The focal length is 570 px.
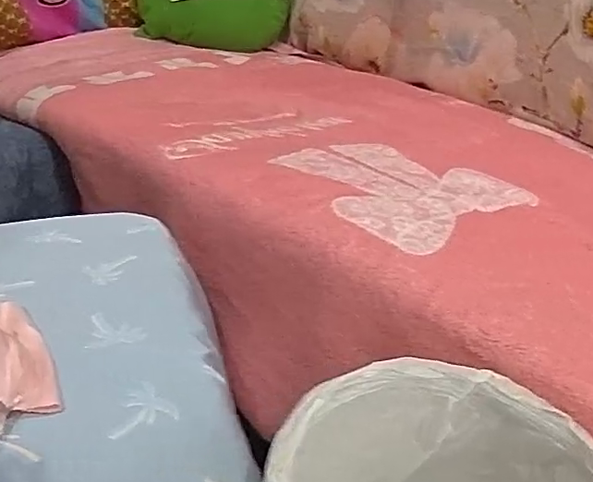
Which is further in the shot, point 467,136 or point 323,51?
point 323,51

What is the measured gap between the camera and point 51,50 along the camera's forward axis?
1.062 meters

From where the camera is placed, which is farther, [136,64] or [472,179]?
[136,64]

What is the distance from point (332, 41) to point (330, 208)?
2.770ft

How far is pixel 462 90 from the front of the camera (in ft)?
3.508

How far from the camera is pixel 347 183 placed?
565 mm

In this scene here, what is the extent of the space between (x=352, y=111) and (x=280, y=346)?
1.478 feet

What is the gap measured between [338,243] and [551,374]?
19.9 cm

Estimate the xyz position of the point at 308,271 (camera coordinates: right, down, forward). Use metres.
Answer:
(0.010, 0.025, 0.484)

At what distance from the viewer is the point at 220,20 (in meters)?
1.226

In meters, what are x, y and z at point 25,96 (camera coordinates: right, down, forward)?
(-0.430, -0.263, 0.857)

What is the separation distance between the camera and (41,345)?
36.0 centimetres

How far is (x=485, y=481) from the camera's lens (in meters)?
0.386

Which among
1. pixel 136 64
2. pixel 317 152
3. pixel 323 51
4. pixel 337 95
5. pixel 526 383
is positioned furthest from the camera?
pixel 323 51

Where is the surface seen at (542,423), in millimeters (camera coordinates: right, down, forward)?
(171, 114, 352)

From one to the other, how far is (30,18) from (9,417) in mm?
1024

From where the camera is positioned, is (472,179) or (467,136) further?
(467,136)

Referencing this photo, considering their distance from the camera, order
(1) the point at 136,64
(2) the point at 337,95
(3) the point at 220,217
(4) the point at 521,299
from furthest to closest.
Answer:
1. (1) the point at 136,64
2. (2) the point at 337,95
3. (3) the point at 220,217
4. (4) the point at 521,299

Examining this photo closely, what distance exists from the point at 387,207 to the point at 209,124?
279mm

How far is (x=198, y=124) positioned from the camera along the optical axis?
69.5 cm

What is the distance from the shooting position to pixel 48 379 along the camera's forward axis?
33.1 centimetres

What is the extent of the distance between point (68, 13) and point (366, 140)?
0.796 meters

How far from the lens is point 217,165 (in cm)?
58.1
